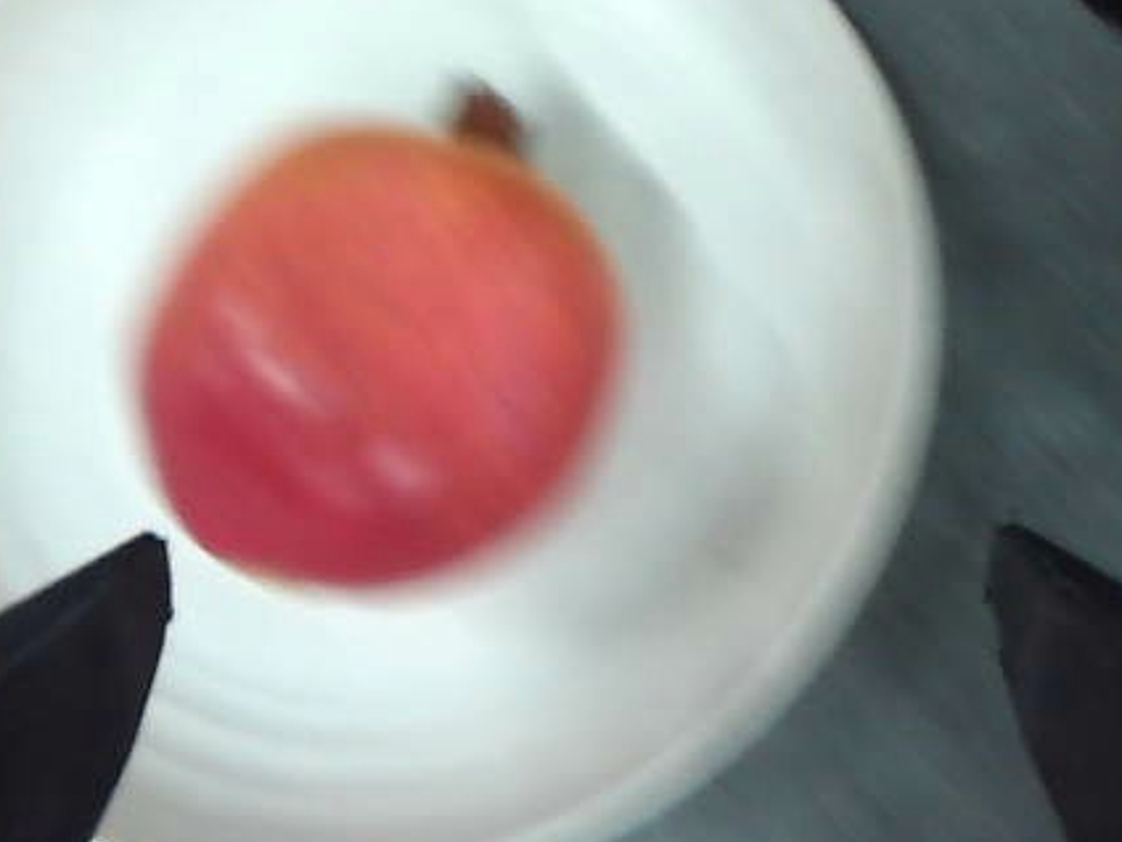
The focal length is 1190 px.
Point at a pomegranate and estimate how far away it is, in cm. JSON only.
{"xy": [379, 358], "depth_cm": 16.9}
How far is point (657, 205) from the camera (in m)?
0.239
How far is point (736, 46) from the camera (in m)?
0.228
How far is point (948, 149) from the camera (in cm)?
23.7
